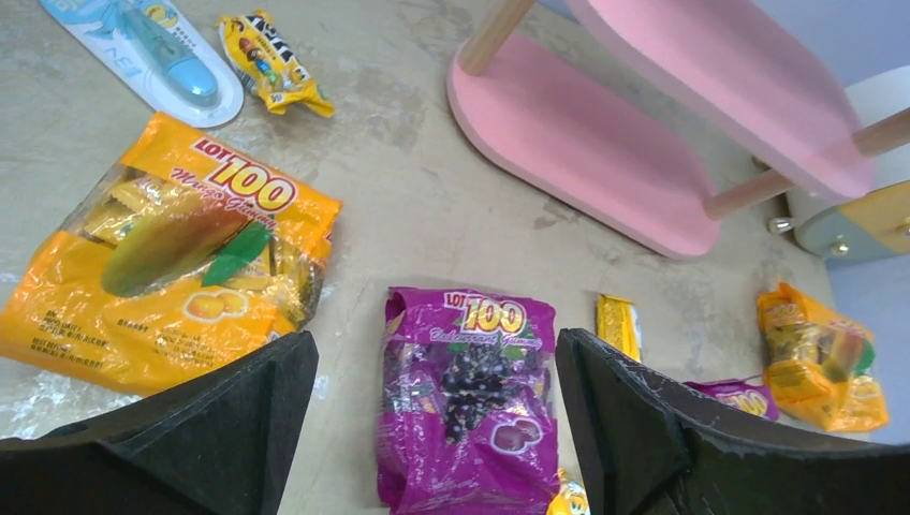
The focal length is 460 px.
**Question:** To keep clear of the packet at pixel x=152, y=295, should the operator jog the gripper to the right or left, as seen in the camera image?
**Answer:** right

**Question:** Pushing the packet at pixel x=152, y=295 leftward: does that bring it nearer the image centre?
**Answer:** no

